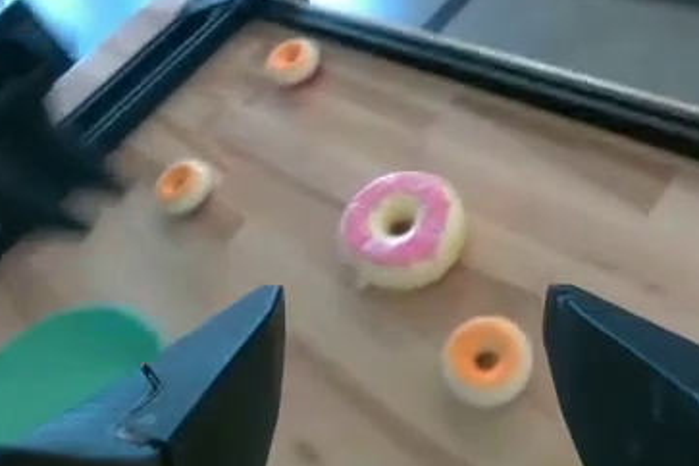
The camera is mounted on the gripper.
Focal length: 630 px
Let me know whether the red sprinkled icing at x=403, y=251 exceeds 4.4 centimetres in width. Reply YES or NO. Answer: YES.
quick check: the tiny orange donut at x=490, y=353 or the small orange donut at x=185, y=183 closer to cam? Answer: The tiny orange donut.
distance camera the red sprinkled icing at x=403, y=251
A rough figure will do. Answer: 38 centimetres.
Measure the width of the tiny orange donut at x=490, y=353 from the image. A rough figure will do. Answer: 5 centimetres.
